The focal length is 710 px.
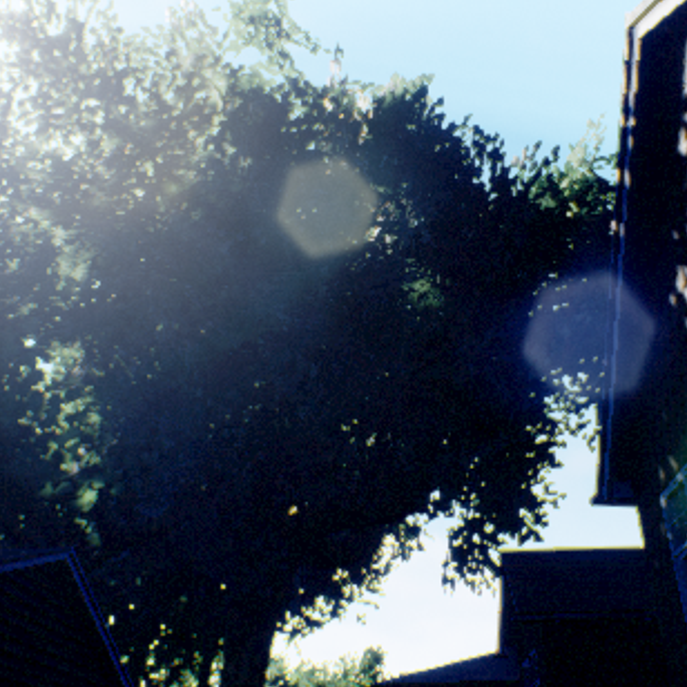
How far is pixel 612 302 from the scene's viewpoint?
974 centimetres

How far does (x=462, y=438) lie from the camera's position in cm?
3208

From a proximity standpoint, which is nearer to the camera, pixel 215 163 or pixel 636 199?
pixel 636 199

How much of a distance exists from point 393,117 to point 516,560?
16380mm

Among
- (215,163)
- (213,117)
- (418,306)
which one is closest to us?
(215,163)

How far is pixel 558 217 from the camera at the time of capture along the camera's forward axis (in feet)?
86.1

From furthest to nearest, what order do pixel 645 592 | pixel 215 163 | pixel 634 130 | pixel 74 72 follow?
pixel 74 72 > pixel 215 163 > pixel 645 592 > pixel 634 130

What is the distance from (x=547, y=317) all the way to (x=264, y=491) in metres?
11.4

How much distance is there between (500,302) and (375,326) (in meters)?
4.92

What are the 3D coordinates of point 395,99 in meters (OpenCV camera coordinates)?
(2.14, -9.67, 27.04)

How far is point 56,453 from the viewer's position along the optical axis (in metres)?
21.4

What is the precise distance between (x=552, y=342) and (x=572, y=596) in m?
9.05

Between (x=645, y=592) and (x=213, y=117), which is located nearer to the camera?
(x=645, y=592)

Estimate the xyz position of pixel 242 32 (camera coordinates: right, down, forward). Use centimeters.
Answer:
(-410, -1309, 2926)

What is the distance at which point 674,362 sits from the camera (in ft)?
28.3

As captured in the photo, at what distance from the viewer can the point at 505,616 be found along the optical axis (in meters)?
23.0

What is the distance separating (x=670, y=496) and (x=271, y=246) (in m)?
18.6

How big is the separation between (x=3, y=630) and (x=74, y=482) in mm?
9878

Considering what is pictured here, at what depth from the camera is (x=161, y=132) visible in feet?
81.8

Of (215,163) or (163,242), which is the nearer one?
(215,163)

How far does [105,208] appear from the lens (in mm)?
23936

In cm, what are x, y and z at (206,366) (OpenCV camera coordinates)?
(-472, 64, 2688)

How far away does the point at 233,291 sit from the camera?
26858 millimetres
